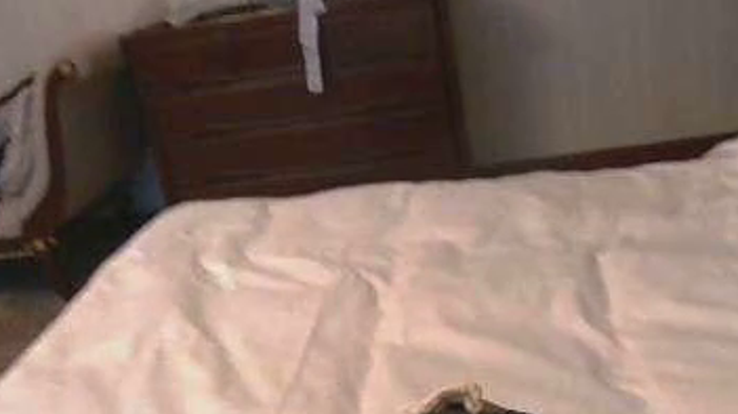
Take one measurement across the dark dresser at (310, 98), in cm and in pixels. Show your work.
Actual size ≈ 114.2 cm
Opposite edges: (146, 122), (454, 79)
Apparent size = √((454 - 146)² + (122 - 79)²) = 311 px
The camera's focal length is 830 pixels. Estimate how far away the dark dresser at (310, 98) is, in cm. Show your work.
Depth = focal length · actual size / apparent size = 830 · 114.2 / 311 = 304.8 cm
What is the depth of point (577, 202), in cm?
137.1
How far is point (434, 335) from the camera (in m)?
0.978
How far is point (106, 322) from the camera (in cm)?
115.3
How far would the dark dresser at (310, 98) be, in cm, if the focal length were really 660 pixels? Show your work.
Depth = focal length · actual size / apparent size = 660 · 114.2 / 311 = 242.4 cm
